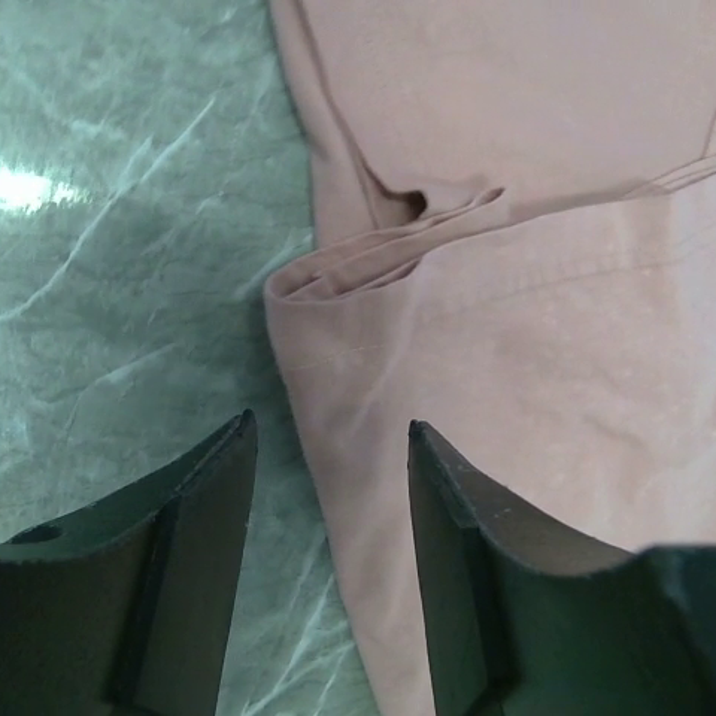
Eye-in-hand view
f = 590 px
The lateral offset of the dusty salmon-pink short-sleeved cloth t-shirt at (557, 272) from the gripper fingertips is 0.079 m to the right.
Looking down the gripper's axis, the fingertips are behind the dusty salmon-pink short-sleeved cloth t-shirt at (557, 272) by 0.080 m.
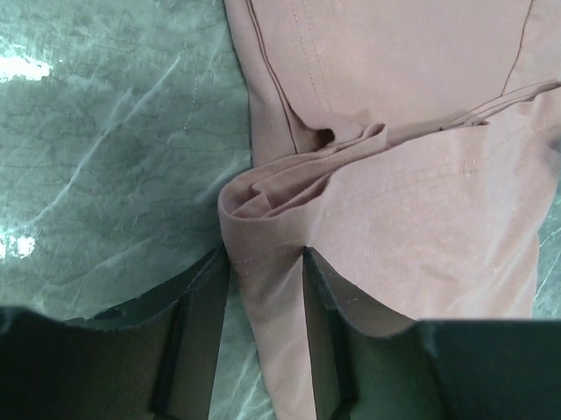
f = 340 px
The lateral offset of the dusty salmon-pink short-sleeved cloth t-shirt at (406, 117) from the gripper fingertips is 0.075 m to the right.
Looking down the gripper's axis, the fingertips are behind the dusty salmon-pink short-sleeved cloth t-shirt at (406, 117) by 0.080 m.
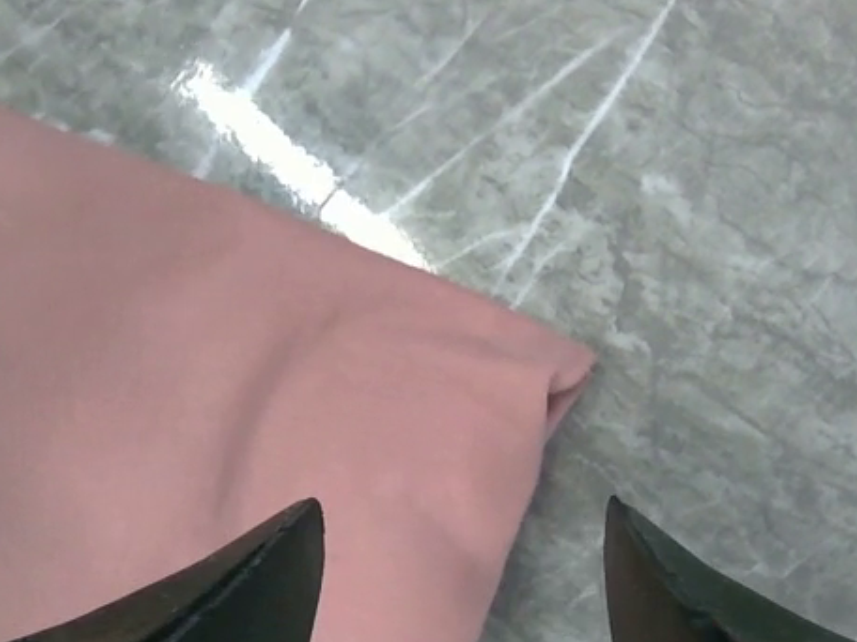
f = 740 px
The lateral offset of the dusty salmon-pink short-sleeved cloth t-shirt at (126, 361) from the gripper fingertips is 0.103 m to the left.
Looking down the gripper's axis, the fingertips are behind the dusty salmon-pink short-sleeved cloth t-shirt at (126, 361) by 0.075 m.
